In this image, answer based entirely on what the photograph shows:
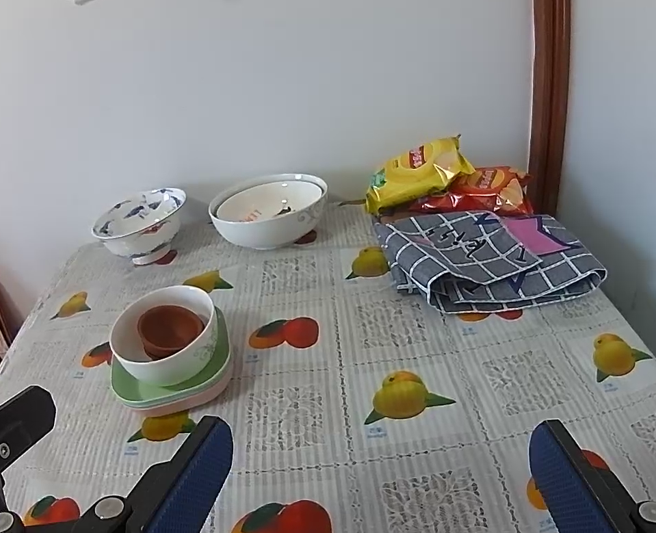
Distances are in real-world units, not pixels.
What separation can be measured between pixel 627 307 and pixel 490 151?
1.330ft

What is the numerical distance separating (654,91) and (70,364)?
899 mm

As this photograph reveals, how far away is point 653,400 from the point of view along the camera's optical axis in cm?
31.8

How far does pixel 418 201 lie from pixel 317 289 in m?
0.247

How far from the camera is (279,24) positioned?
640 millimetres

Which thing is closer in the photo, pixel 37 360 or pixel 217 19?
pixel 37 360

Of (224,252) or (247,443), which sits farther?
(224,252)

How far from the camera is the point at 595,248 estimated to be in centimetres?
65.2

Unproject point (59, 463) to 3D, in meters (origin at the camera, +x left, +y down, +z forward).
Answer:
(0.300, 0.199, 0.353)

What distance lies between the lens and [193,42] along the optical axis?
0.640 meters

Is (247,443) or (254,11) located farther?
(254,11)

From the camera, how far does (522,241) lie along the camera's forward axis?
52.8cm

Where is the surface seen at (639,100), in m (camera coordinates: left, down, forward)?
(-0.450, -0.267, 0.467)

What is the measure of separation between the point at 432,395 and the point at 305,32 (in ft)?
2.011

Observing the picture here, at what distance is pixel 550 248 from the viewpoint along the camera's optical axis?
1.677 ft

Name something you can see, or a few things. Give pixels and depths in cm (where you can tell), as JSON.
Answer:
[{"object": "folded checked cloth", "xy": [483, 261], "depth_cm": 51.8}, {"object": "white bowl", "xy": [168, 367], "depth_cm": 37.5}, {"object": "table", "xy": [442, 391], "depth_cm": 38.8}, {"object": "blue-patterned bowl", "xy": [139, 219]}]

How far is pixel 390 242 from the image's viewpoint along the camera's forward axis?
0.551m

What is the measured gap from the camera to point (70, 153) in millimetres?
710
